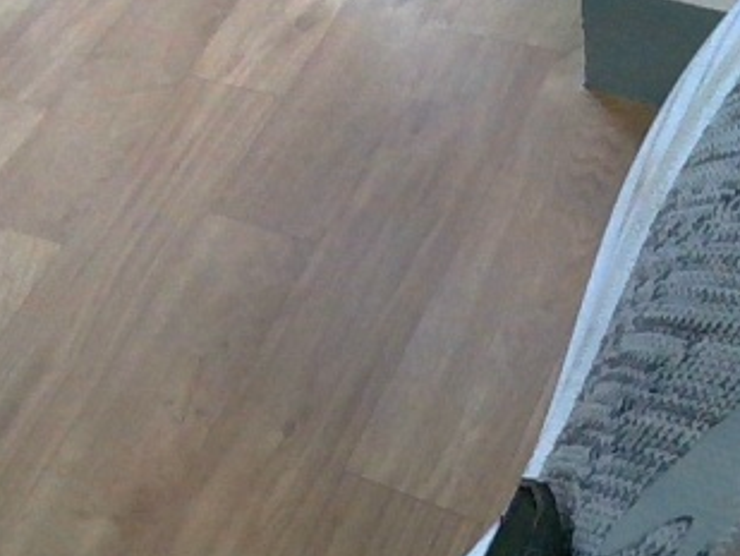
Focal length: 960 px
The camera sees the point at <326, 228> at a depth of 79.7 cm.
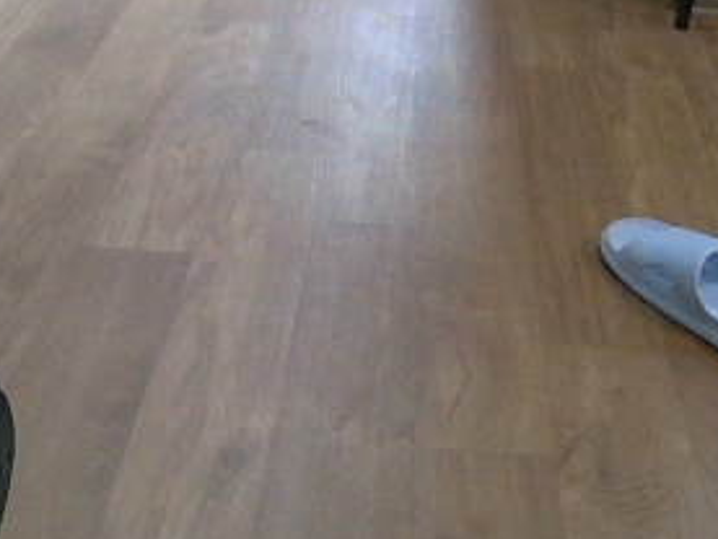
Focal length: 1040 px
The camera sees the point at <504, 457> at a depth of 77.8 cm.
